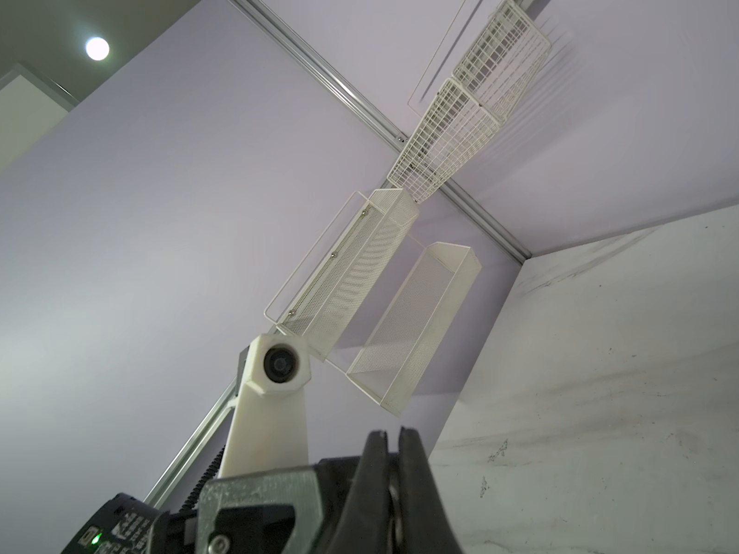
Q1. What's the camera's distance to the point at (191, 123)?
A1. By my estimate, the point at (191, 123) is 66.0 centimetres from the camera.

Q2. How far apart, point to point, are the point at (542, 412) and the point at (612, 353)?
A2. The vector from the point at (542, 412) to the point at (612, 353) has a length of 13.0 centimetres.

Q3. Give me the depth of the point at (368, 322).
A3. The distance from the camera to the point at (368, 322) is 68.2 centimetres.

